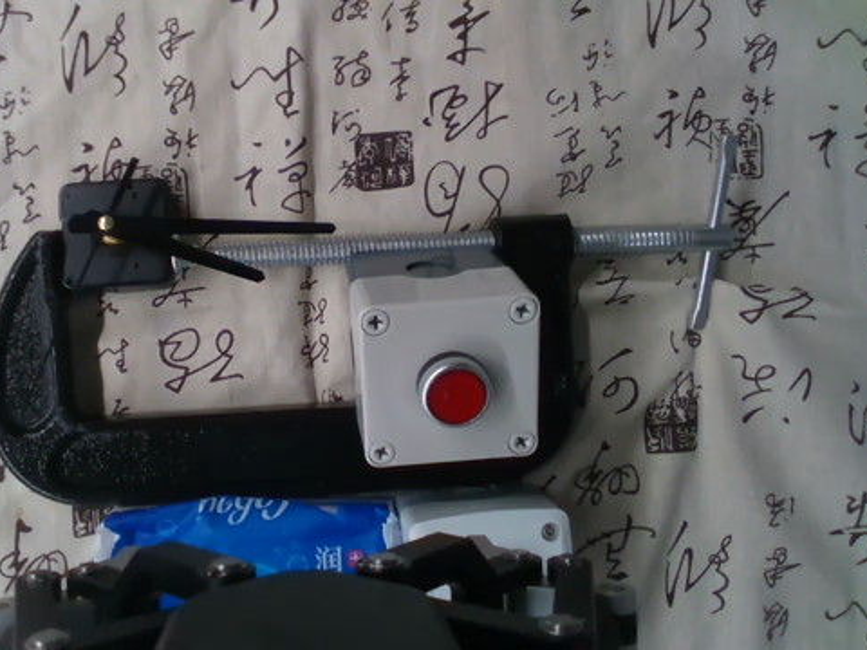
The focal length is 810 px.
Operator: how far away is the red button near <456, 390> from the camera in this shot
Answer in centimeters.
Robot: ~32.4 cm
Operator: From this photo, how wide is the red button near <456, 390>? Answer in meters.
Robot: ~0.023 m
